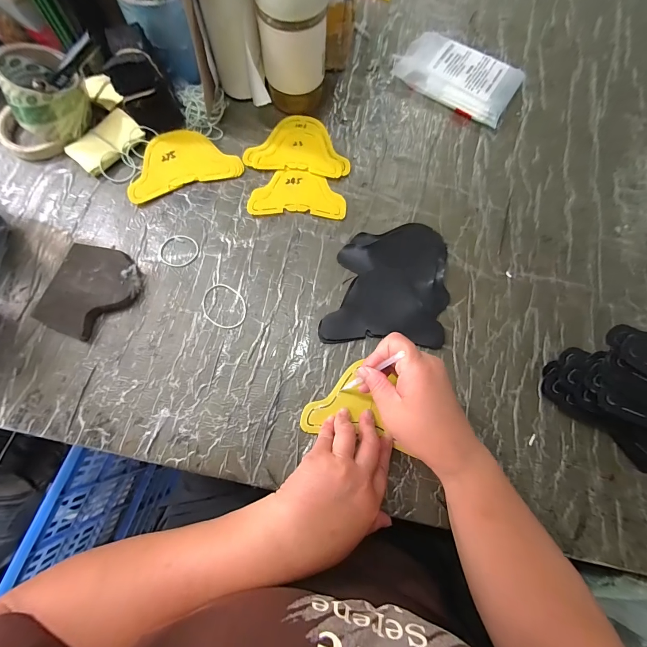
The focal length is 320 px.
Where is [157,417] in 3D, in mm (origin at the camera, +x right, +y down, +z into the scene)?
(-178, 102, 345)

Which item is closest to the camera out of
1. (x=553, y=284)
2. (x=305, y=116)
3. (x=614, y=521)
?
(x=614, y=521)

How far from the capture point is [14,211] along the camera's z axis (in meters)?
0.41

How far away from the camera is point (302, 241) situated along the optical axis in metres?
0.42

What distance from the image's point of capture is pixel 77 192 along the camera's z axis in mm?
421

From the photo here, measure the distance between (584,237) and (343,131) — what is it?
1.180ft

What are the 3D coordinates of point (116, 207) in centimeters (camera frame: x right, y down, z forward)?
(-27.1, -15.1, 42.0)

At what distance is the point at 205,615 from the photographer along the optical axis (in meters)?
0.21

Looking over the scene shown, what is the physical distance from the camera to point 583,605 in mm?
240

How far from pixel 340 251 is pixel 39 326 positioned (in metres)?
0.36

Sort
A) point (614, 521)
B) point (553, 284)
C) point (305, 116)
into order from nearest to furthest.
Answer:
point (614, 521) → point (553, 284) → point (305, 116)

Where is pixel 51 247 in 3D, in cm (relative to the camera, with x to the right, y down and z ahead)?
(-33.5, -9.4, 39.6)

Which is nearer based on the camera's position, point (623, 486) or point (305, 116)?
point (623, 486)

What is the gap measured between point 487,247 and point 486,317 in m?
0.10

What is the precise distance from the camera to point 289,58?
15.69 inches

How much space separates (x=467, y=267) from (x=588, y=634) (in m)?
0.34

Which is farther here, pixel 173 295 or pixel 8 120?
pixel 8 120

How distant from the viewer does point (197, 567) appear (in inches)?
9.61

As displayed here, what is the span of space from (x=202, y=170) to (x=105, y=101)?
0.575 ft

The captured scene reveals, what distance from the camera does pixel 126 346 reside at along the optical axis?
36.9 cm

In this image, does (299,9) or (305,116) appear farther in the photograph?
(305,116)

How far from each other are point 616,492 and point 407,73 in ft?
1.95

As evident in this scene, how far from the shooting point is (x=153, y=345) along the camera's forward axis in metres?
0.37
